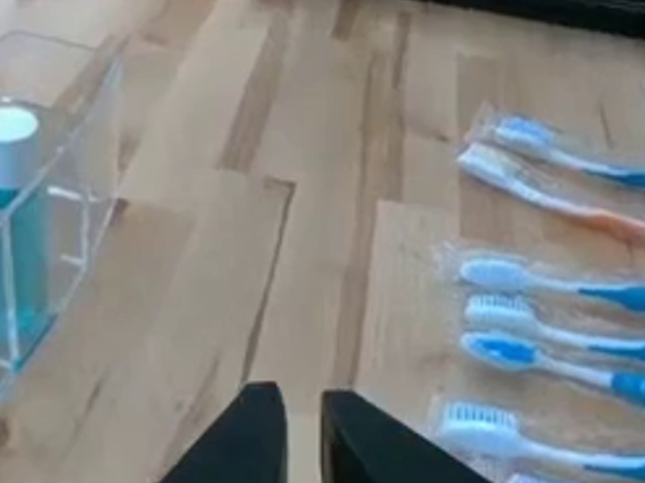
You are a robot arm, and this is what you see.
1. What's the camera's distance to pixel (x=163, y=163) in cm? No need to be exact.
Close to 46 centimeters.
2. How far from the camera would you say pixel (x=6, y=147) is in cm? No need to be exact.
Roughly 29 centimeters.
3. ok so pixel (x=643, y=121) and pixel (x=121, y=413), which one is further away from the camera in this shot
Pixel (x=643, y=121) lies farther out.
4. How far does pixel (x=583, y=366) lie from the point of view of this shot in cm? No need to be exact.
About 38 centimeters from the camera.
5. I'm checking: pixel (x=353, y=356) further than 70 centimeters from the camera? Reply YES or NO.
NO
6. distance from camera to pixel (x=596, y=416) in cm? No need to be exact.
About 36 centimeters from the camera.
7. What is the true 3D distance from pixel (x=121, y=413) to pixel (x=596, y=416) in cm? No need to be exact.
I get 19 centimeters.
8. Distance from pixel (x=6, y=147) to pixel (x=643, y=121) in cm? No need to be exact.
About 44 centimeters apart.
